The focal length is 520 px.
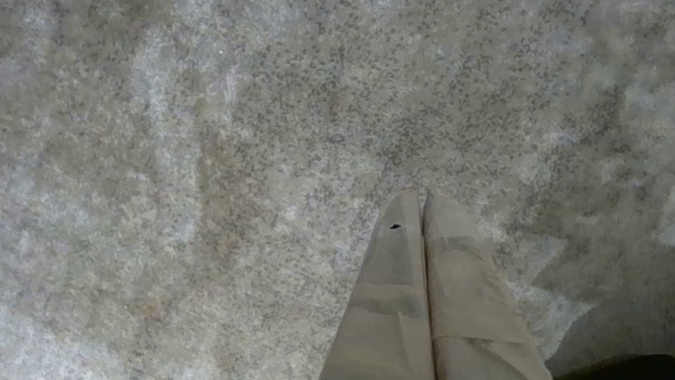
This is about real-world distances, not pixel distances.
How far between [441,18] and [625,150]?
0.195 meters

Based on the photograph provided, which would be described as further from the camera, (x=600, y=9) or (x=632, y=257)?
(x=632, y=257)

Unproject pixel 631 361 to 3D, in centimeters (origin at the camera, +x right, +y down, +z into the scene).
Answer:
(28.0, 16.3, 45.9)

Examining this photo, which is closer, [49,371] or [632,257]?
[632,257]

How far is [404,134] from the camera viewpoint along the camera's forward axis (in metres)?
0.451

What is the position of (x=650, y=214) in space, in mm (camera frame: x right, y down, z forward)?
(282, 21, 446)

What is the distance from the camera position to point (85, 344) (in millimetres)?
543

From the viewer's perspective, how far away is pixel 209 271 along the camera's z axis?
1.655 ft

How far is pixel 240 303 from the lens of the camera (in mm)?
510

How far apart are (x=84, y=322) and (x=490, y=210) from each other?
16.62 inches

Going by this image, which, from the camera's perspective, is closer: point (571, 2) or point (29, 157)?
point (571, 2)

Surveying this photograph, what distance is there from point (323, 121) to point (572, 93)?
0.695 ft

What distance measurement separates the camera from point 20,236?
0.516 m

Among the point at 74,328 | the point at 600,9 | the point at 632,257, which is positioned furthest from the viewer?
the point at 74,328

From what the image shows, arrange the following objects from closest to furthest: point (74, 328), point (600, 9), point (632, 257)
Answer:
point (600, 9)
point (632, 257)
point (74, 328)

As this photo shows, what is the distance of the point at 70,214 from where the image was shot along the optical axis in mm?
503

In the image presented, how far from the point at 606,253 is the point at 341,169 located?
0.258 m

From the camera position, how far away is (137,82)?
0.463m

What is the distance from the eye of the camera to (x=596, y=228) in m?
0.454

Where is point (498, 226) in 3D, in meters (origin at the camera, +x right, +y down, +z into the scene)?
(0.148, 0.034, 0.464)

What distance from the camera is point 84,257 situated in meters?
0.515

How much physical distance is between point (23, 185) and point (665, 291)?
0.615 m

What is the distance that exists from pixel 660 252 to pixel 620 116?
0.136 metres
